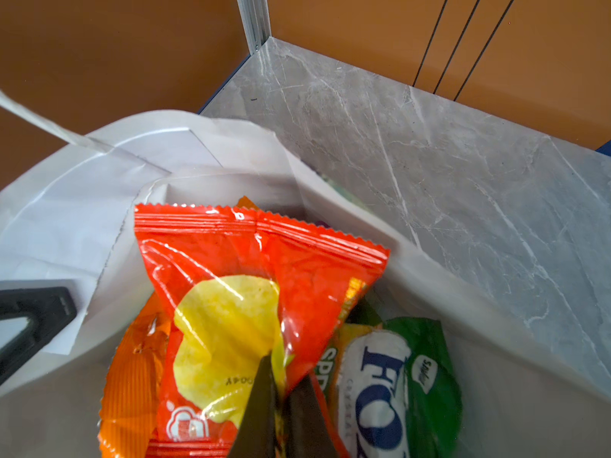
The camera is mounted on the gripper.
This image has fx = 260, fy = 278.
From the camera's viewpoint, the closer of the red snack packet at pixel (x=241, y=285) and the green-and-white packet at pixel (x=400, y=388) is the red snack packet.
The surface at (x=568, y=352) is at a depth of 31.4 cm.
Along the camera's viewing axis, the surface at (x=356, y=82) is 48.1 cm out.
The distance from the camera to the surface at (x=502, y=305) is 33.3 cm.
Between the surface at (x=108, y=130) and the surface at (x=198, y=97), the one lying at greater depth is the surface at (x=198, y=97).
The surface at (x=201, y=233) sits 8.7 cm from the camera.
